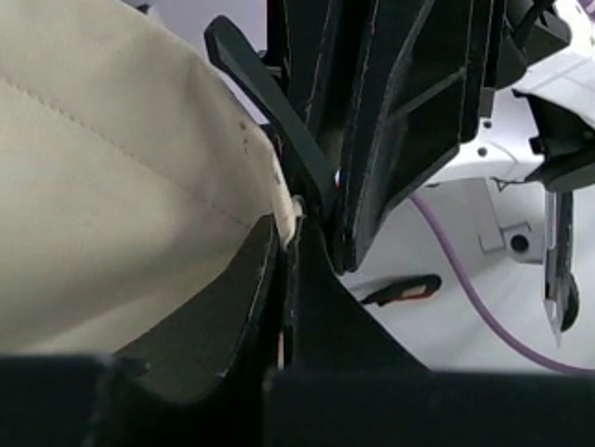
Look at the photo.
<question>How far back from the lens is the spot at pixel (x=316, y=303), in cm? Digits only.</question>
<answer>10.0</answer>
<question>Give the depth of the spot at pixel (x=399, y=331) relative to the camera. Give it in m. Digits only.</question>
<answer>1.374</answer>
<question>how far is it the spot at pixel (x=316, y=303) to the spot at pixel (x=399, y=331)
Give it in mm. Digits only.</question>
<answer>1302</answer>
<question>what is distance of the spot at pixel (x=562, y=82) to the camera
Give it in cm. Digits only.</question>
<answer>45.2</answer>
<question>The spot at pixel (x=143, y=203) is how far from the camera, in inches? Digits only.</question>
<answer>6.0</answer>
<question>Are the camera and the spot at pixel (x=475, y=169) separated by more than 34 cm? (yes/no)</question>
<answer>yes</answer>
